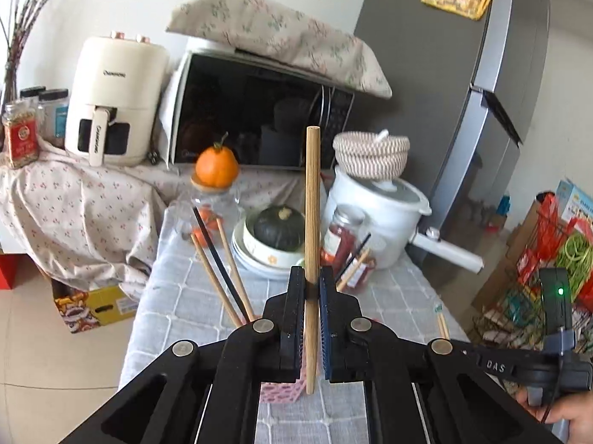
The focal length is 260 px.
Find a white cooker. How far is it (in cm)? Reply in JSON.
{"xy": [394, 205], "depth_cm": 50.7}
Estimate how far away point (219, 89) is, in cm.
48.1
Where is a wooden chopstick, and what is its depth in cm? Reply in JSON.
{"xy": [224, 239], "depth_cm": 50.3}
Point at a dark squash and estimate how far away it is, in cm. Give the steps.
Position in the image: (278, 226)
Edge pixels: (277, 249), (280, 205)
Size in the image = √((280 − 277)² + (249 − 205)²) = 44 px
True size ≈ 8.4 cm
Depth = focal length × true size / size in the image = 260 × 8.4 / 44 = 49.6 cm
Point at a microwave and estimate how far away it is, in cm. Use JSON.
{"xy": [262, 101], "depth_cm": 55.9}
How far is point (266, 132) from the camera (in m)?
0.614
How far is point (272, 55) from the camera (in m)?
0.484
